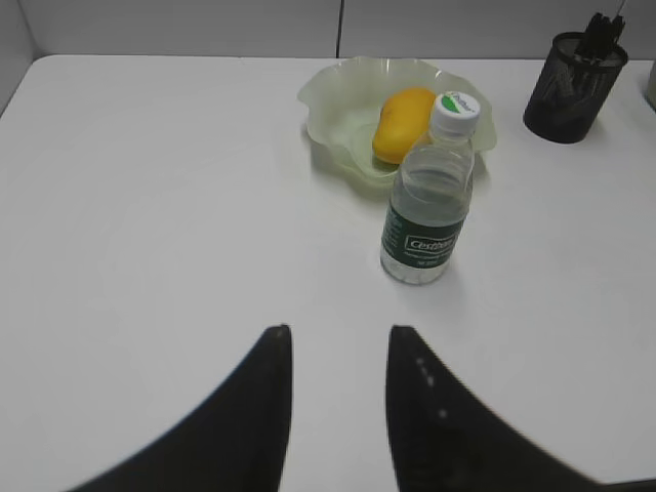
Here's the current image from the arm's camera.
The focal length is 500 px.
- If you ran a tape measure from the lens to each object, which of the mango located at x=406, y=110 or the bottle located at x=432, y=192 would give the larger reading?
- The mango.
- If a robot cleared objects in order of distance from the camera, farthest first, would the bottle located at x=432, y=192 be cleared before the mango located at x=406, y=110?
- No.
